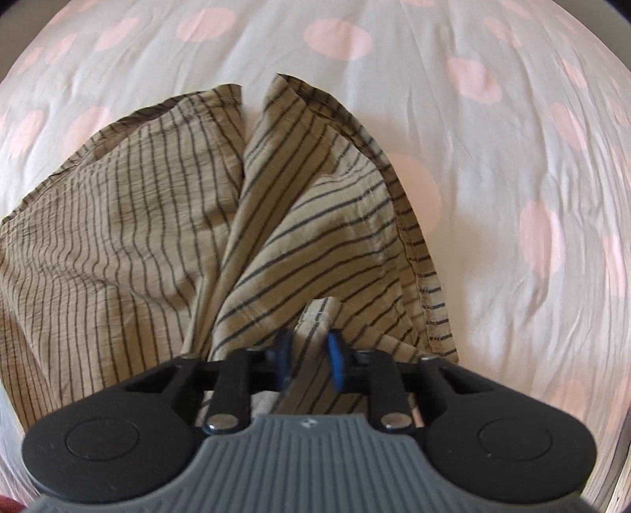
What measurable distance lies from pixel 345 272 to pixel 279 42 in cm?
24.6

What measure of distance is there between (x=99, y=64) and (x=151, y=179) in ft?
0.79

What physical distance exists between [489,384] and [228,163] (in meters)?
0.19

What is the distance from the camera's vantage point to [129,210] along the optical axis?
191 millimetres

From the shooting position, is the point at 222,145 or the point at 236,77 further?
the point at 236,77

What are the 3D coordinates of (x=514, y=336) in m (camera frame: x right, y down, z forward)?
(0.168, 0.056, 0.198)

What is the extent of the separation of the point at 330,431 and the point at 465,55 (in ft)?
1.26

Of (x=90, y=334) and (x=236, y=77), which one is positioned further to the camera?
(x=236, y=77)

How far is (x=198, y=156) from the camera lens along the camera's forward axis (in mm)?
186

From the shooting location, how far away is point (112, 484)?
3.3cm

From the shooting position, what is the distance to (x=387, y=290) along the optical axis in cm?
17.3

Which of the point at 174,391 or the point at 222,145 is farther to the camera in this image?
the point at 222,145

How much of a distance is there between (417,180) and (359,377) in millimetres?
180

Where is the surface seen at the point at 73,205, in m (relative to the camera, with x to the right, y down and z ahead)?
(-0.211, -0.055, 0.200)

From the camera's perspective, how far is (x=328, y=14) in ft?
0.81

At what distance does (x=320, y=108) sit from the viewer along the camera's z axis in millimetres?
205

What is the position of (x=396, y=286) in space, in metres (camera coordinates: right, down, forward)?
(0.054, 0.012, 0.178)

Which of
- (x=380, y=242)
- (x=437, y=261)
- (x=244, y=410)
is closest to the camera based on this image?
(x=244, y=410)

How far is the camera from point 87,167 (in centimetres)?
20.4

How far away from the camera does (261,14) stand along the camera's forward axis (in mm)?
245

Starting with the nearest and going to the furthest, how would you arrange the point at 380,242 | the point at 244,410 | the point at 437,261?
the point at 244,410, the point at 380,242, the point at 437,261

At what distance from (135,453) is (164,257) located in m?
0.17

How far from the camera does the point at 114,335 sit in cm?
17.9
